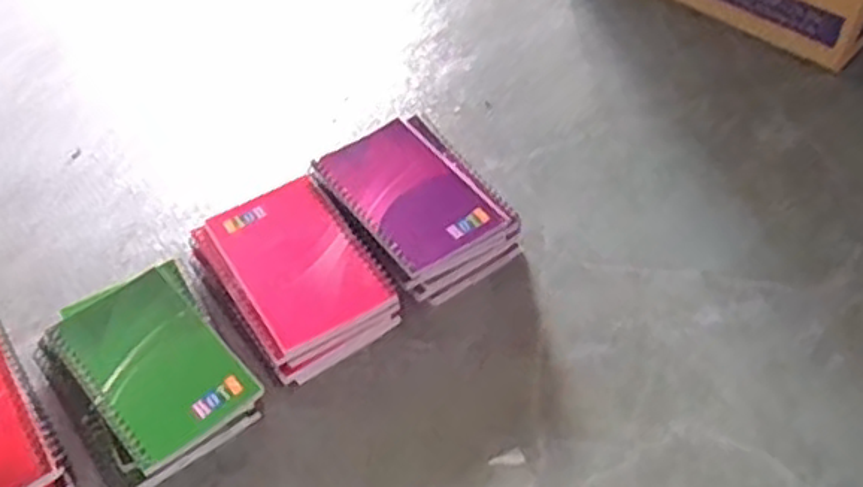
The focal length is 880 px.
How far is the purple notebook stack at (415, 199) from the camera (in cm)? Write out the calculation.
Endpoints: (366, 134), (483, 279)
Real size: about 13.4 cm
Apparent size = sqrt((483 - 366)^2 + (279 - 134)^2) = 186 px
Depth = focal length * real size / apparent size = 880 * 13.4 / 186 = 63.4 cm
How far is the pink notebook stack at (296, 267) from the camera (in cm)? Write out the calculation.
Endpoints: (241, 203), (349, 356)
Real size: about 12.6 cm
Apparent size = sqrt((349 - 241)^2 + (356 - 203)^2) = 187 px
Depth = focal length * real size / apparent size = 880 * 12.6 / 187 = 59.3 cm
